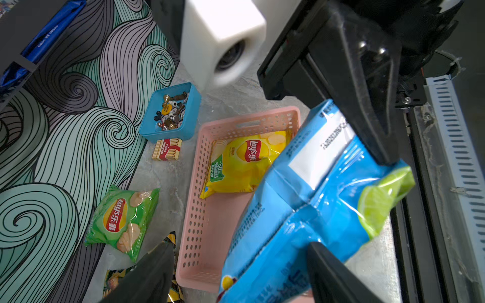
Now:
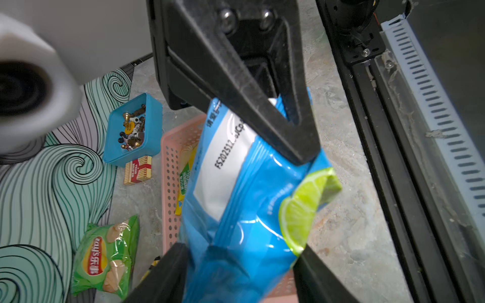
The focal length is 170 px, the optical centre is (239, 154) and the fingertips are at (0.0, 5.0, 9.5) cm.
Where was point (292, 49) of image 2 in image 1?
[391, 81]
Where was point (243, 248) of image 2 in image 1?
[330, 217]
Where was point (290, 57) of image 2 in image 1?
[389, 86]
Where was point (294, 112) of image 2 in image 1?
[384, 126]
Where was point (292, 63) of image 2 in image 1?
[389, 91]
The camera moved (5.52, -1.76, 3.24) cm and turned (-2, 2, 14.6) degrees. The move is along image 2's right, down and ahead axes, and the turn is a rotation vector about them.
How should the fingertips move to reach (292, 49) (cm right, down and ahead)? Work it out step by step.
In image 1: (391, 81)
Lens distortion: small
With the camera's turn undone = (391, 81) rotated by (2, -2, -14.6) degrees = (360, 41)
Disparity in x = 360 - 292 = 68 px
Pixels from centre = 360 - 239 = 121 px
Depth = (focal length × move right - pixels from centre × move ahead) / disparity = (170 × 5.52 - 121 × 3.24) / 68 = (938.4 - 392.04) / 68 = 546.36 / 68 = 8.0 cm
Right of the camera ≈ 2.5 cm
Down from the camera ≈ -4.6 cm
Offset = (right, down, depth) - fingertips = (2.5, -4.6, 8.0) - (0.0, 5.0, 9.5) = (2.5, -9.6, -1.5) cm
Between the fingers? no
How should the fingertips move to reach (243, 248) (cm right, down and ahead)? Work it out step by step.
In image 1: (330, 217)
Lens distortion: small
With the camera's turn undone = (330, 217) rotated by (2, -2, -14.6) degrees = (333, 186)
Disparity in x = 333 - 243 = 90 px
Pixels from centre = 333 - 239 = 94 px
Depth = (focal length × move right - pixels from centre × move ahead) / disparity = (170 × 5.52 - 94 × 3.24) / 90 = (938.4 - 304.56) / 90 = 633.84 / 90 = 7.0 cm
Right of the camera ≈ 0.2 cm
Down from the camera ≈ 3.7 cm
Offset = (right, down, depth) - fingertips = (0.2, 3.7, 7.0) - (0.0, 5.0, 9.5) = (0.2, -1.3, -2.5) cm
Between the fingers? no
